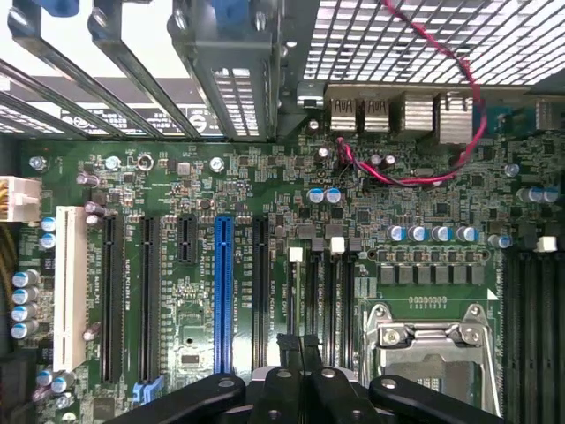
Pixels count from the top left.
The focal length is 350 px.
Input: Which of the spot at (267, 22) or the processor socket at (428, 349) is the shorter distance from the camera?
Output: the spot at (267, 22)
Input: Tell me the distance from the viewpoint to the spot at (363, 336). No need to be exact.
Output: 20 cm
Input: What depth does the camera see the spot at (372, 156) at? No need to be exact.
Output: 19 cm
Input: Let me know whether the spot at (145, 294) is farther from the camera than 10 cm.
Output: yes
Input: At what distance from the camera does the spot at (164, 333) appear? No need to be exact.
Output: 19 cm
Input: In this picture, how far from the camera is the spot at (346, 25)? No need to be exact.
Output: 11 cm
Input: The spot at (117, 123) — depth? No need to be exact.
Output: 17 cm
